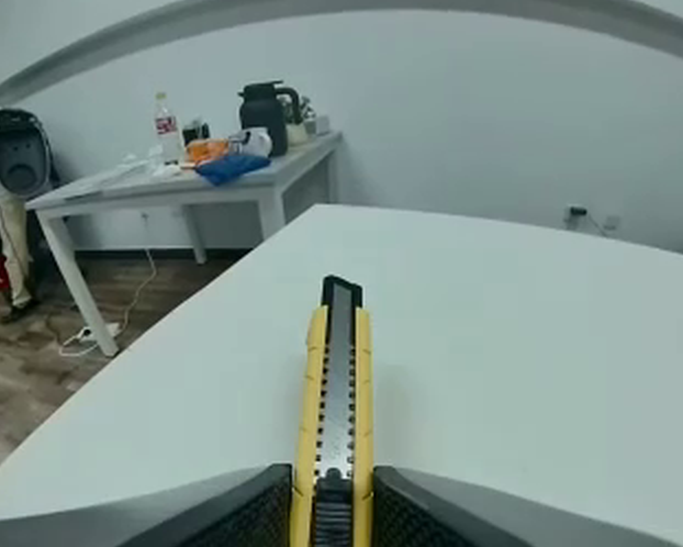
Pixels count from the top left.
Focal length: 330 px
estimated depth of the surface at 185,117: 1664 mm
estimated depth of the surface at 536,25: 1173 mm
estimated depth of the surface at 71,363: 1332 mm
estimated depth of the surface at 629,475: 118 mm
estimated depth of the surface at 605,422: 148 mm
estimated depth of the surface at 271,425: 168 mm
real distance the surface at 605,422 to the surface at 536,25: 1715 mm
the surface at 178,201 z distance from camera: 870 mm
